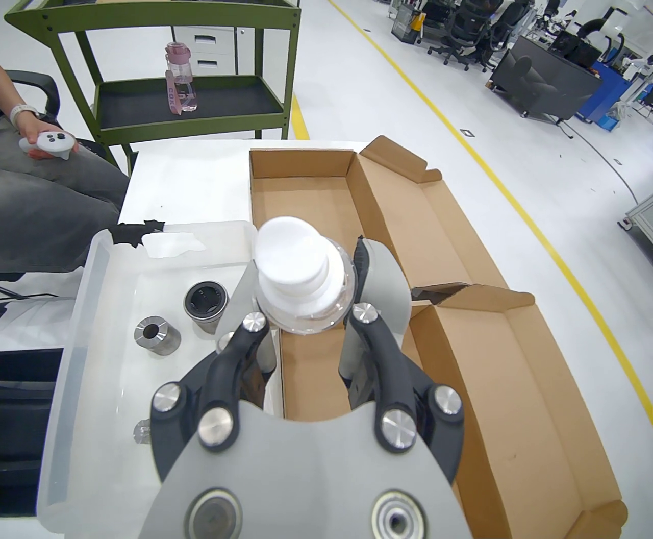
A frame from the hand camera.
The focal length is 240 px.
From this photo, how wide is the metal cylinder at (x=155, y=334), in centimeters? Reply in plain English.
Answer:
The width of the metal cylinder at (x=155, y=334) is 3.7 centimeters.
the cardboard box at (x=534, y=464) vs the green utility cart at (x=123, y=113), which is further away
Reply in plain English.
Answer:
Seen from the camera, of the cardboard box at (x=534, y=464) and the green utility cart at (x=123, y=113) the further one is the green utility cart.
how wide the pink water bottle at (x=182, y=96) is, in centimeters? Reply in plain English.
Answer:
A gripper closing on the pink water bottle at (x=182, y=96) needs an opening of about 8.7 centimeters.
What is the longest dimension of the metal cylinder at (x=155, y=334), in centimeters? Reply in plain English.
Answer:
The longest visible dimension of the metal cylinder at (x=155, y=334) is 5.7 centimeters.
